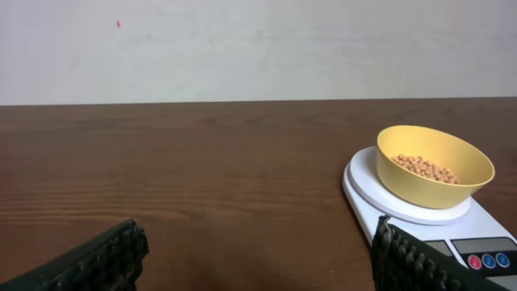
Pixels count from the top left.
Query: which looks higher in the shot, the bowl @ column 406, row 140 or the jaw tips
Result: the bowl @ column 406, row 140
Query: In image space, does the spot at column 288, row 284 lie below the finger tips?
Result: yes
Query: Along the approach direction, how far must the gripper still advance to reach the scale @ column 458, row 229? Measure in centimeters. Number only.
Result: 14.1
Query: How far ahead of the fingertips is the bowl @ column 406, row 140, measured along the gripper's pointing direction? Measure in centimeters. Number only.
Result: 24.2
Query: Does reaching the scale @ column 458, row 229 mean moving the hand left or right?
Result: right
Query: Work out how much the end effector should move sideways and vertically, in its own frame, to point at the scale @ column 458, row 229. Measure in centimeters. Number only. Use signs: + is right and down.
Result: (21.3, 13.2)
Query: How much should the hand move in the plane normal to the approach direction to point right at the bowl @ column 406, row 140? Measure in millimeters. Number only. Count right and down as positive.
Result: (193, 73)
